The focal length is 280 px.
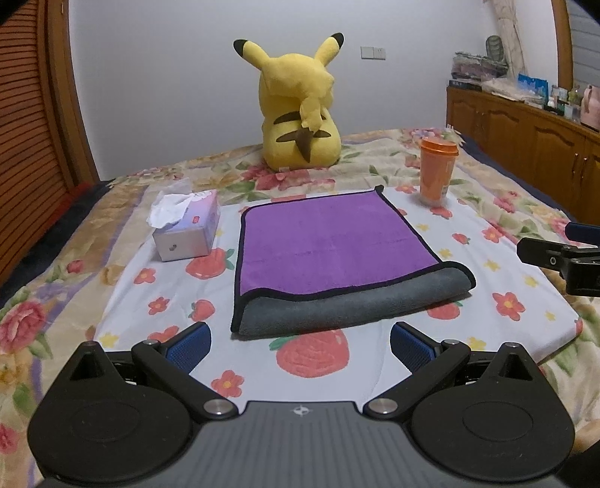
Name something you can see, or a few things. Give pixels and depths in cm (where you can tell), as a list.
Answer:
- purple towel (330, 244): 43.5 cm
- yellow plush toy (300, 112): 67.4 cm
- orange cup (437, 170): 47.9 cm
- floral bedspread (56, 300)
- tissue box (188, 229): 40.8 cm
- white fruit-print cloth (499, 270): 35.3 cm

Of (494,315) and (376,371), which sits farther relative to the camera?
(494,315)

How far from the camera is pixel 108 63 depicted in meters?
1.10

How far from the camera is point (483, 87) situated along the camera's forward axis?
1.23 m

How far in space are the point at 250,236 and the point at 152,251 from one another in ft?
0.61

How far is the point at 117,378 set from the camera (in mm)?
62

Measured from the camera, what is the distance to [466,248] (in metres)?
0.41

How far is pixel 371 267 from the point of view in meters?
0.38

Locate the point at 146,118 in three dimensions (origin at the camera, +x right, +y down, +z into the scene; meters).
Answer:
(-0.995, -0.896, 1.407)

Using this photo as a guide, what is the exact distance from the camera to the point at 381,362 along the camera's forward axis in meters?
0.26

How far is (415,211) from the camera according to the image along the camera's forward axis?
516 mm

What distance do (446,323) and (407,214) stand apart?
267 mm

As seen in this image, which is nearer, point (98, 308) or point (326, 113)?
point (98, 308)

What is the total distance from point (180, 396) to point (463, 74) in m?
2.17

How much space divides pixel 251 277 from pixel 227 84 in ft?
5.04

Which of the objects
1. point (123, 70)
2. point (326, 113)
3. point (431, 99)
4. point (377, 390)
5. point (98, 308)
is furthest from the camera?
point (431, 99)

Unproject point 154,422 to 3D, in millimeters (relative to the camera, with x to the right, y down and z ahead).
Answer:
(-33, 36, 48)

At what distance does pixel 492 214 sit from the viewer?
52.3 cm
